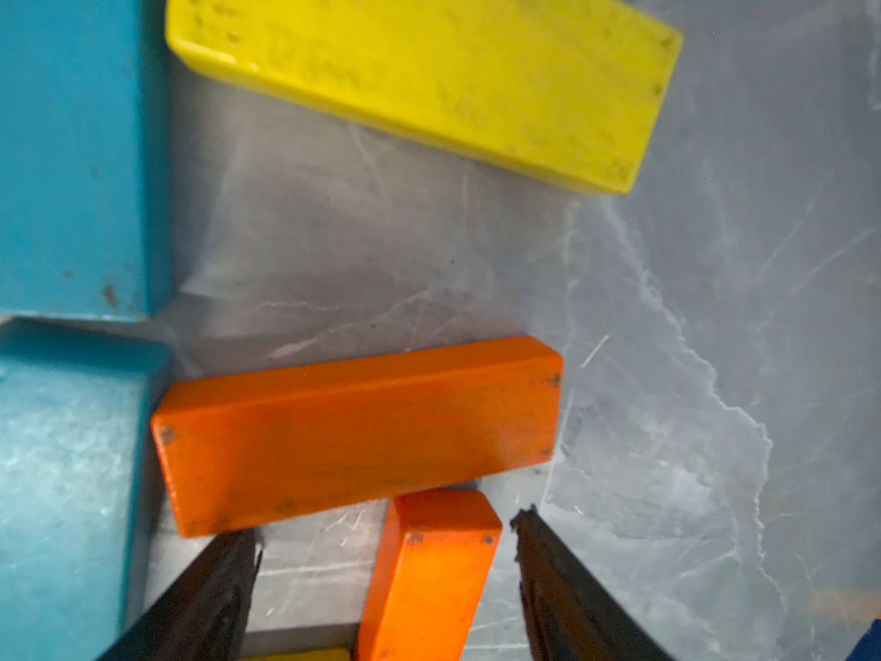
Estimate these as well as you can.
How far is the top yellow block at <418, 85> from where the picture was taken?
A) 3.1 centimetres
B) 6.4 centimetres
B)
Where does the top yellow block at <418, 85> sit laterally compared with the fingertips?
Right by 0.5 centimetres.
